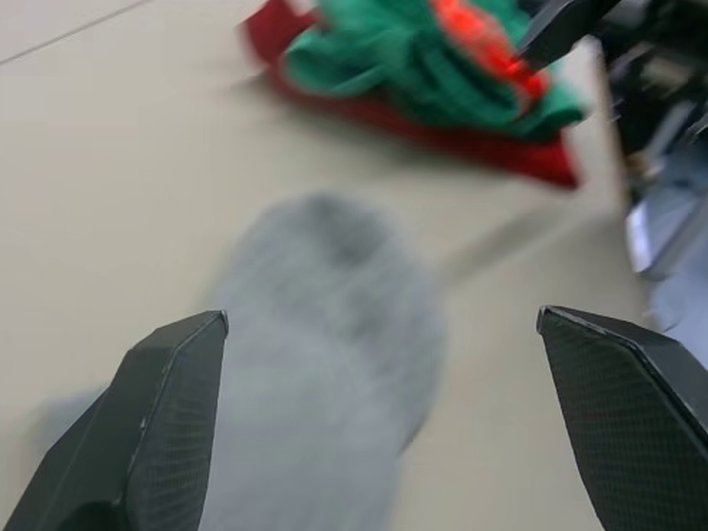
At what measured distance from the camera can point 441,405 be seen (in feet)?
0.64

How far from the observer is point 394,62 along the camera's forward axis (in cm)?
33.5

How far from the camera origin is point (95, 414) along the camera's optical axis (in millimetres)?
64

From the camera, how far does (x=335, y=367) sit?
0.20 meters

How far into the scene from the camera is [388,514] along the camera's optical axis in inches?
6.24

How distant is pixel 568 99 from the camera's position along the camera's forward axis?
36.3 centimetres

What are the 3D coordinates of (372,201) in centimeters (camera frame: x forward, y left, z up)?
(29.0, -0.9, 3.3)

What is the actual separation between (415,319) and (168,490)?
0.17 meters

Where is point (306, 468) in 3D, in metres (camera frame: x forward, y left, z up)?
(0.163, 0.014, -0.060)

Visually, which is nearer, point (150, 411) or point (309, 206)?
point (150, 411)

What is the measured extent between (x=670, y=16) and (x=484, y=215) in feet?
0.41

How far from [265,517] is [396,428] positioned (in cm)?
5.3

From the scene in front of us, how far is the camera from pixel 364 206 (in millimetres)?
283

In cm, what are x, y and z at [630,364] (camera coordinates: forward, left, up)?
(7.5, -3.6, -1.3)

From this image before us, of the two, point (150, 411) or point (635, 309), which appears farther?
point (635, 309)

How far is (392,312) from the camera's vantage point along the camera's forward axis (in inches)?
8.90

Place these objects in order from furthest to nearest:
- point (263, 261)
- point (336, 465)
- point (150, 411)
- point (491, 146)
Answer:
point (491, 146)
point (263, 261)
point (336, 465)
point (150, 411)

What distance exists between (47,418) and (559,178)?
30.9 centimetres

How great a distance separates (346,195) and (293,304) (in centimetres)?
8.9

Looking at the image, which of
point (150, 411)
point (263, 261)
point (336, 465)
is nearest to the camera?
point (150, 411)

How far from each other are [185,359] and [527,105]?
0.32 m

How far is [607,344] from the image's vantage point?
0.08 meters
